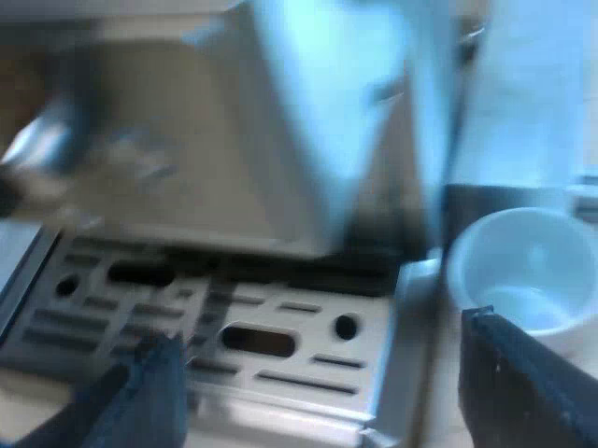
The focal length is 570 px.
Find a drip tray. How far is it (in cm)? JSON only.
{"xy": [281, 333], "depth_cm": 37.3}
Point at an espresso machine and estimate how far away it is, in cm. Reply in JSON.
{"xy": [222, 181], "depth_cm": 16.8}
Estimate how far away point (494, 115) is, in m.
0.402
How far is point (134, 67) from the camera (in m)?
0.139
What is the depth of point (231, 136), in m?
0.149
